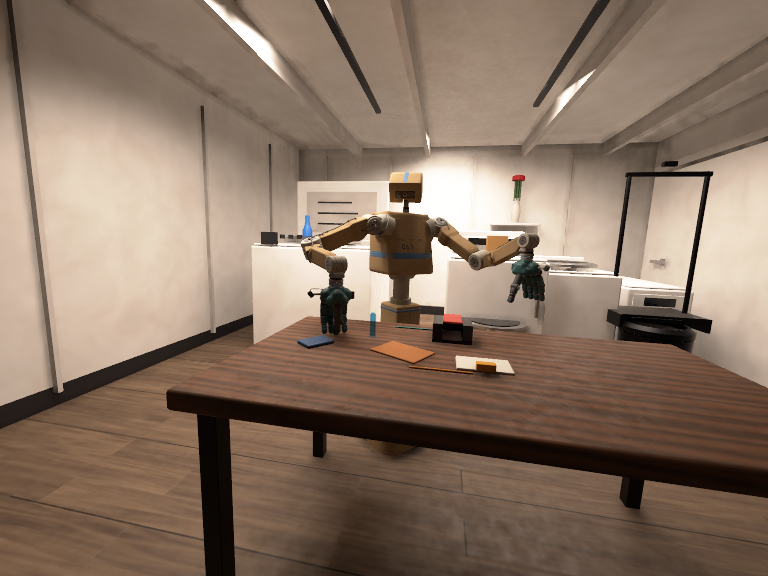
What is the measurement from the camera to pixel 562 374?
1034mm

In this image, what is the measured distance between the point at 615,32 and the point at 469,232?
1.841 meters

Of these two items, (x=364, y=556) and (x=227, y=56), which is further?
(x=227, y=56)

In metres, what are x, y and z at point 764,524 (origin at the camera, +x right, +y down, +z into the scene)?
(1.681, 1.045, 1.426)

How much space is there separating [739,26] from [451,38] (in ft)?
6.211

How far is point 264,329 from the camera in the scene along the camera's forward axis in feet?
10.934

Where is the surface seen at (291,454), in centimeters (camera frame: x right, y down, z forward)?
(-51.2, 92.2, 178.8)

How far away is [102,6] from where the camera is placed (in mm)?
2162

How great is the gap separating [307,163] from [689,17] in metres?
4.736

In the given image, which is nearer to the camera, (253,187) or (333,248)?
(333,248)

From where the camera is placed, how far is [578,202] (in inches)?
188.72

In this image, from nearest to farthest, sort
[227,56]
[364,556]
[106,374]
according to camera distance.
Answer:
[364,556]
[106,374]
[227,56]

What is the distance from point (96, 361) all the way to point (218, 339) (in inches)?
51.75

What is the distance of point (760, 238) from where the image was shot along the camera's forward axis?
2.772 meters

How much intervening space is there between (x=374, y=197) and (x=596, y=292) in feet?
8.253

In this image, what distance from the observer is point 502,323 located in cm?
270.9

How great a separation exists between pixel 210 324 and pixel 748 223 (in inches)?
211.10

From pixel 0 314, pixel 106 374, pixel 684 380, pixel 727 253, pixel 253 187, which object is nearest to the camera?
pixel 684 380

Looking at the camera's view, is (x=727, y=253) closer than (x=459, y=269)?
No

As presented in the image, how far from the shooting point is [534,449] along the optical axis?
2.238 ft

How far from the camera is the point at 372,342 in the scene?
4.259 feet

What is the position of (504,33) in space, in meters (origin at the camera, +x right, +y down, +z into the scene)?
(0.860, -1.817, 2.305)

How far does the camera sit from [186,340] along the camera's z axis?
3305 mm
